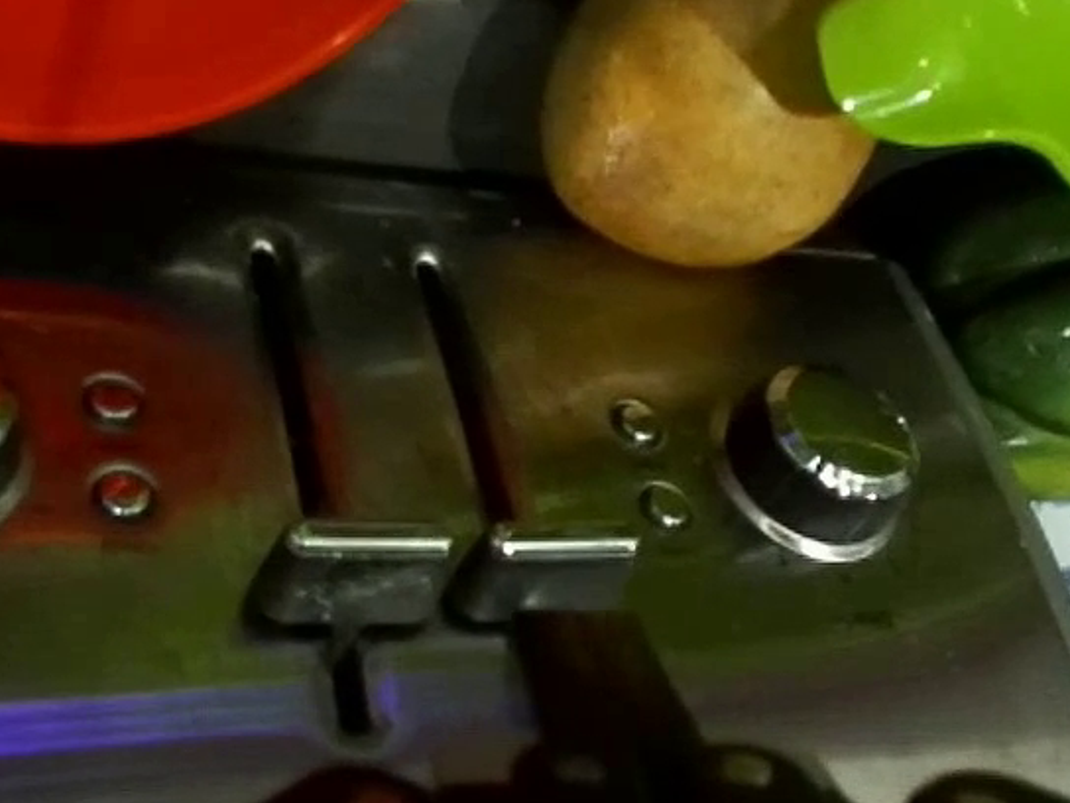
the round knob at column 817, row 467 grip opening - 3.4 centimetres
